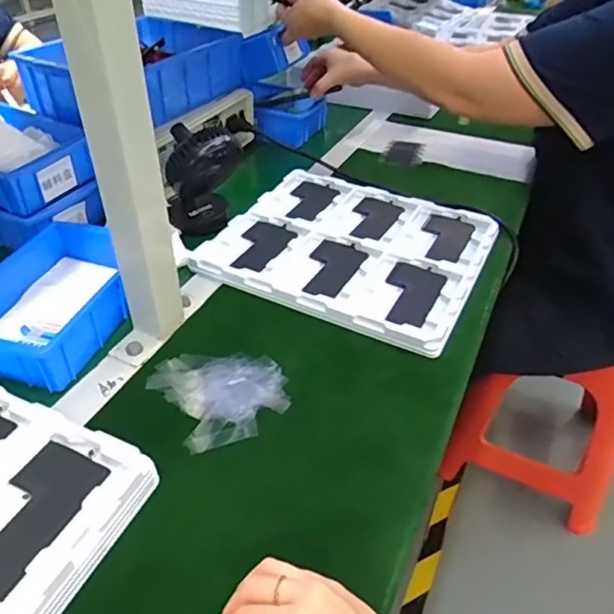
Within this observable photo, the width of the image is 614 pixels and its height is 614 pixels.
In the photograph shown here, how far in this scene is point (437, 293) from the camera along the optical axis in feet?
2.01

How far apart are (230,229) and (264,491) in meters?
0.38

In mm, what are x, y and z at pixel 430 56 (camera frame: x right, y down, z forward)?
(157, -319, 685)

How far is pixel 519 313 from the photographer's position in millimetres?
822

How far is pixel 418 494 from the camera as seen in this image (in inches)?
17.27

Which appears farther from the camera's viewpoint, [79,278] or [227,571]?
[79,278]

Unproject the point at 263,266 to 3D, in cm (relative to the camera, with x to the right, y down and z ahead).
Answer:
(-5.3, -4.9, 65.0)

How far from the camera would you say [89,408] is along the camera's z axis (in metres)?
0.50

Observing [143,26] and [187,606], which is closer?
[187,606]

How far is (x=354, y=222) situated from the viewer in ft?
2.39

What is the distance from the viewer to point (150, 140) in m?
0.45

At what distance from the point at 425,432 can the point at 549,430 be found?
116.9 centimetres

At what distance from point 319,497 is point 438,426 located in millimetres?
127

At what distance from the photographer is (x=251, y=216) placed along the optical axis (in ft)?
2.43

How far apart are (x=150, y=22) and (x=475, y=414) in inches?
37.18

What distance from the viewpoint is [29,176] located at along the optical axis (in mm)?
632

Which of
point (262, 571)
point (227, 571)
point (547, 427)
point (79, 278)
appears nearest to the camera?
point (262, 571)

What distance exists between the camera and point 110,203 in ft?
1.53

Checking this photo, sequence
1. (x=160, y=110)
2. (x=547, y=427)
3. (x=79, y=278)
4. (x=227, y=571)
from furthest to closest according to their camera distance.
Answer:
(x=547, y=427) → (x=160, y=110) → (x=79, y=278) → (x=227, y=571)

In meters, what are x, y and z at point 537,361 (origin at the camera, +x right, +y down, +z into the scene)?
(0.383, 0.090, 0.903)

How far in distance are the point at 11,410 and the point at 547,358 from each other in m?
0.78

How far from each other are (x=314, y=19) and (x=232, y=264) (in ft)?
1.34

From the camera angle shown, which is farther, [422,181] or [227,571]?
[422,181]
